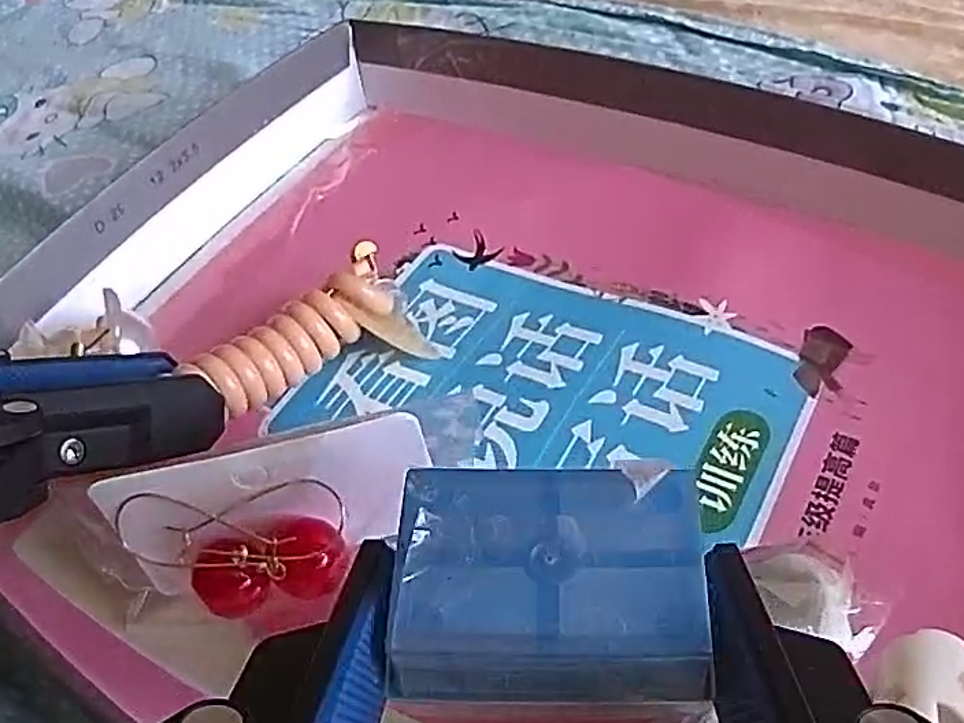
Compared with the spot now at the image centre, does the cream clip slip out of the picture earlier or later when the camera turns right?
a. earlier
b. later
=> b.
In standard image coordinates, is the x value of the cream clip greater than half the image width?
a. yes
b. no
=> a.
